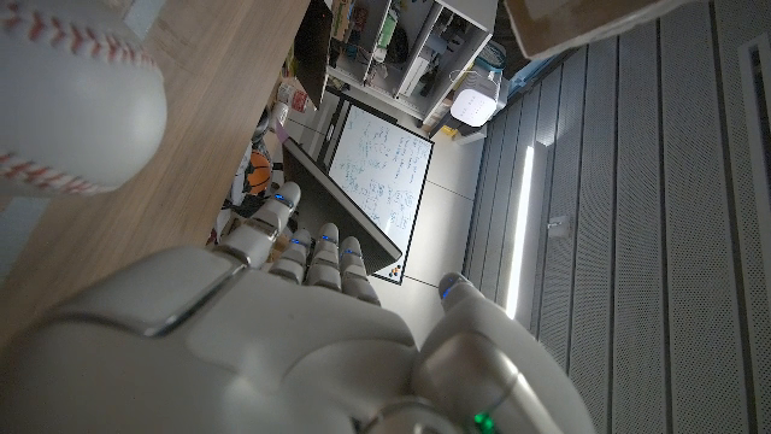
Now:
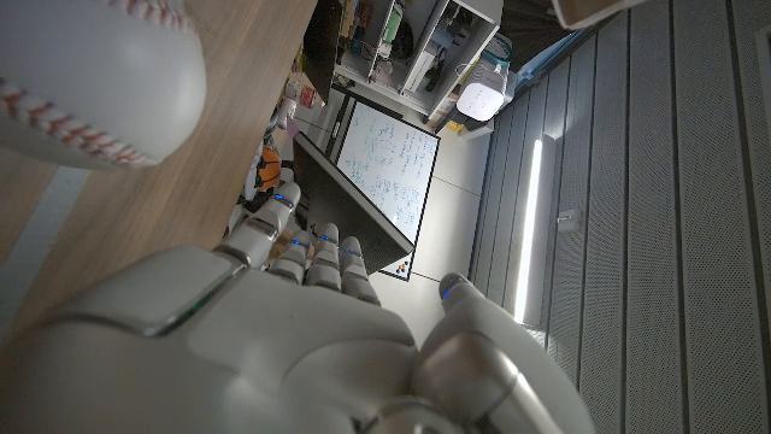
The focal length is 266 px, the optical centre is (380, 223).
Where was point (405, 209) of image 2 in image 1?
[398, 212]
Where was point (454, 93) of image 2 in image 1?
[448, 98]
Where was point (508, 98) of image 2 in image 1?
[501, 104]
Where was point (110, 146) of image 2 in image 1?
[57, 179]
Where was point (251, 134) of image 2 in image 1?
[235, 142]
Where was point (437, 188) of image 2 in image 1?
[431, 192]
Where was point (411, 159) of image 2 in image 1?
[405, 163]
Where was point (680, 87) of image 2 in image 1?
[666, 98]
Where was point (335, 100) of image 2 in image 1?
[330, 103]
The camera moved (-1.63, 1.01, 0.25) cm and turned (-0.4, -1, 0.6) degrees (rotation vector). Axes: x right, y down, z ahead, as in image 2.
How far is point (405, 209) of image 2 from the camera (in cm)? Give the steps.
Match in image 1: (398, 212)
Lens distortion: small
Without the rotation = (398, 212) rotated by (0.4, 1, -0.6) degrees = (403, 210)
Shift in x = 403 - 405 = -2 px, too small to triangulate
Depth ≈ 212.8 cm
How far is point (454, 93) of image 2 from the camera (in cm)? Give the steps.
Match in image 1: (448, 98)
Lens distortion: small, but non-square pixels can throw off triangulation
Depth ≈ 215.9 cm
